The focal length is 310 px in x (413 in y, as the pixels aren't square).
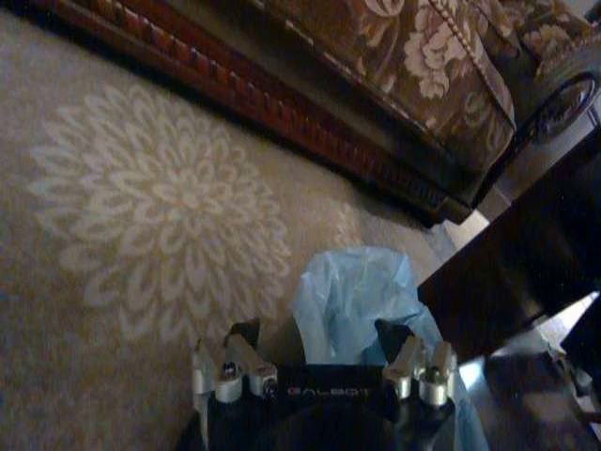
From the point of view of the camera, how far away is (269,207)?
69.7 cm

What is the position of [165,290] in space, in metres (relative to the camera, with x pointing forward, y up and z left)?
(0.447, -0.069, 0.205)

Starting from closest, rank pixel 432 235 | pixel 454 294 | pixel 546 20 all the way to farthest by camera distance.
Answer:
pixel 454 294, pixel 546 20, pixel 432 235

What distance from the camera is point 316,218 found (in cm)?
80.2

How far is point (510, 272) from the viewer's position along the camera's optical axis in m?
0.584

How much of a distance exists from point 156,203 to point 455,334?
61.4 cm

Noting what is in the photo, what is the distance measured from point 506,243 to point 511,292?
0.234 ft

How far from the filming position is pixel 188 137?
0.636 meters

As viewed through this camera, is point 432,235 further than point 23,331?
Yes

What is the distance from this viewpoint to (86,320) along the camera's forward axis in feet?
1.195

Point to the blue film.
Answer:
(362,296)

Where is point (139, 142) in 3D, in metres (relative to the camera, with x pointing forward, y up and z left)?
(0.544, 0.116, 0.297)

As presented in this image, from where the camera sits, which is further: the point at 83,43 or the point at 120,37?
the point at 83,43

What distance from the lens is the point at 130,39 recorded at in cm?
50.7

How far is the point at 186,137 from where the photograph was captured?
24.86 inches

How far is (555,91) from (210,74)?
3.490 ft

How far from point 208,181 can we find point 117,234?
7.98 inches

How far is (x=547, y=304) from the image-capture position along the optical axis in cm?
55.2
